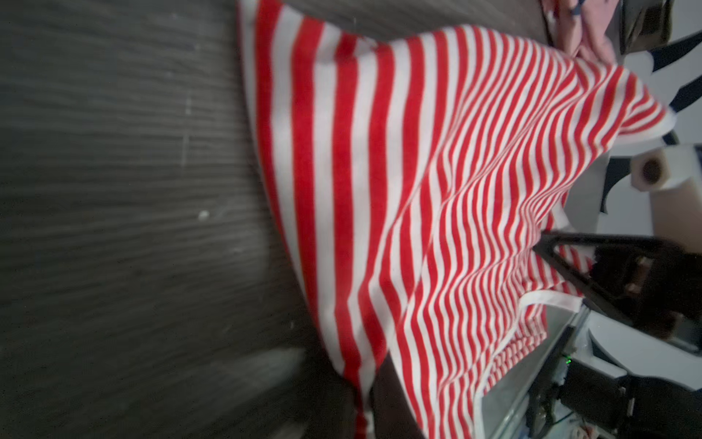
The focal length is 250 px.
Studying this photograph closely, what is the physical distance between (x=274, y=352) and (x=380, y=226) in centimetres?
5.0

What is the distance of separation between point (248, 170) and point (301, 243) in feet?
0.077

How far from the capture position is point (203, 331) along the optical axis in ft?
0.208

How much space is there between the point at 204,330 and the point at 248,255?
0.067 feet

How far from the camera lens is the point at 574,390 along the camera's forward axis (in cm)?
32.1

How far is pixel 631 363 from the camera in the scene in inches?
20.13

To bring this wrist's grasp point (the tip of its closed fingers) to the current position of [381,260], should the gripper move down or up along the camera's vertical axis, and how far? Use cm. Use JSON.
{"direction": "up", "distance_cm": 3.4}

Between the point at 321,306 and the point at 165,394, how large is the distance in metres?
0.042

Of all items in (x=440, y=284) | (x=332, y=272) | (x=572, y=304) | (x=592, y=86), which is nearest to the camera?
(x=332, y=272)

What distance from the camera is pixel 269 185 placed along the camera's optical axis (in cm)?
6.6

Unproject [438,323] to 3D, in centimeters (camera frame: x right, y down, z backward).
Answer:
(4.1, 5.3, -12.4)

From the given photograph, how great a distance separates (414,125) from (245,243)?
57 mm

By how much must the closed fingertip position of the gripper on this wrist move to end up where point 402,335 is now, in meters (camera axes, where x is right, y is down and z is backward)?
(0.020, 0.000, -0.015)

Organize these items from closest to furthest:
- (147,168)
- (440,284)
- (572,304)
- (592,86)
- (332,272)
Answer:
(147,168)
(332,272)
(440,284)
(592,86)
(572,304)

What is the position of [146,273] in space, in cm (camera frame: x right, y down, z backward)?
(-4.6, 1.3, -5.4)

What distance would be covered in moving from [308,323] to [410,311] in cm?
4.7

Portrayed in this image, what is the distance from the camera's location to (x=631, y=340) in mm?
512

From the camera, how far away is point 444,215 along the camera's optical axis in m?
0.111

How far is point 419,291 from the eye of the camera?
111 millimetres

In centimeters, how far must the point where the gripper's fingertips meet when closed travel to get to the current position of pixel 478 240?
8.4

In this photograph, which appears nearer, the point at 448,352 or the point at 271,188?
the point at 271,188

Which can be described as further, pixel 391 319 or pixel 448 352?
pixel 448 352

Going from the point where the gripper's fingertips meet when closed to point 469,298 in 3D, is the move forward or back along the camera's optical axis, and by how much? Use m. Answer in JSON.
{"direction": "forward", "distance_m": 0.044}

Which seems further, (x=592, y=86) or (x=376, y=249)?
(x=592, y=86)

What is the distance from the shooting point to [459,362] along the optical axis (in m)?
0.137

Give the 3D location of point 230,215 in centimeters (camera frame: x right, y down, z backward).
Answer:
(-3.3, 0.1, -6.3)

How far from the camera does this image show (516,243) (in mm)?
158
